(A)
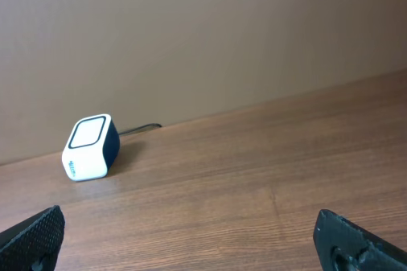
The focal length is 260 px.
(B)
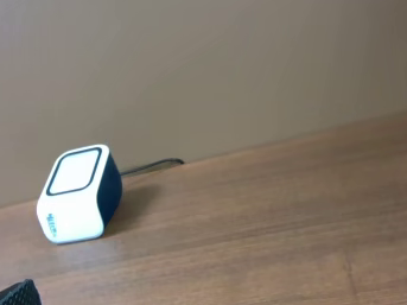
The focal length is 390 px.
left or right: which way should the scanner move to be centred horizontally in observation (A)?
Right.
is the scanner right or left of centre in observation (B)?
Left.
